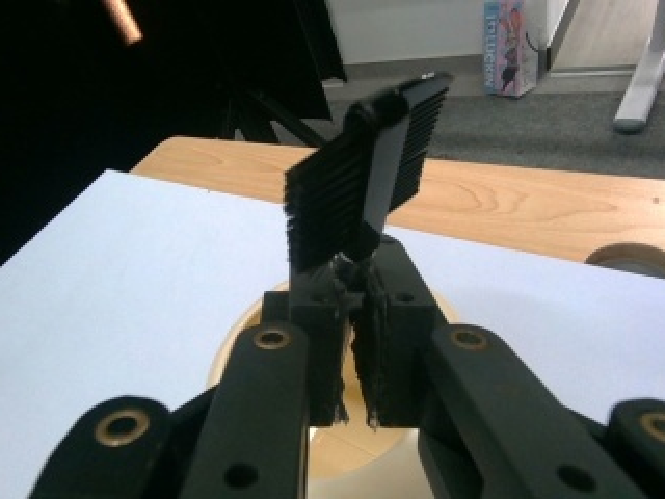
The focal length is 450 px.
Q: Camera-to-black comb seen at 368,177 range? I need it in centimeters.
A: 7.9 cm
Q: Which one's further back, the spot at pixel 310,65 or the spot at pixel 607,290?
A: the spot at pixel 310,65
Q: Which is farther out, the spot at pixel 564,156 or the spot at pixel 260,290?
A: the spot at pixel 564,156
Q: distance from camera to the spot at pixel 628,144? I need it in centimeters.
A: 110.0 cm
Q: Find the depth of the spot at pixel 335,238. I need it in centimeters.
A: 8.5 cm
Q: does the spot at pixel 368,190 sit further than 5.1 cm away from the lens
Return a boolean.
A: true
